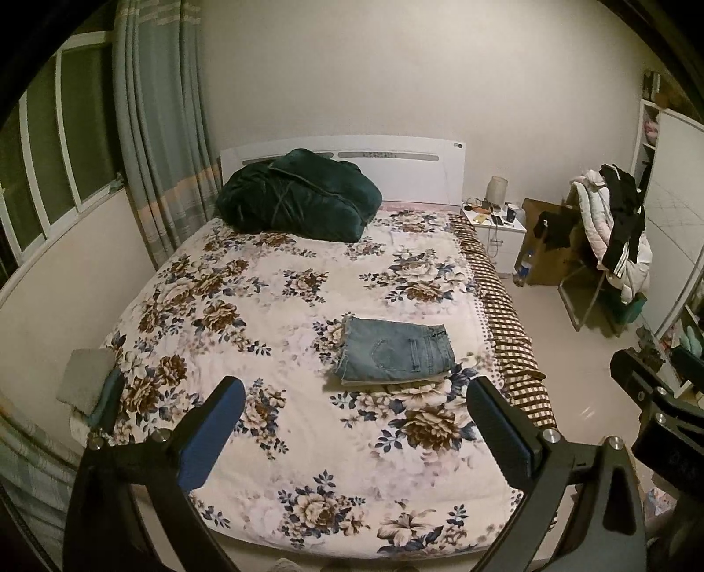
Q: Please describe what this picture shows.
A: The picture shows a bedroom viewed from behind dark robotic gripper jaws, with a large bed, a window with curtains, a bedside table and a chair piled with clothing.
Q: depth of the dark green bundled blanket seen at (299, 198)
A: 1414 mm.
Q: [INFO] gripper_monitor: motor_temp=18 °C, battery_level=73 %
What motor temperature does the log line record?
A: 18 °C
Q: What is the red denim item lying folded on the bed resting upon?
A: The folded denim item is blue rather than red, and it rests on a floral bedspread.
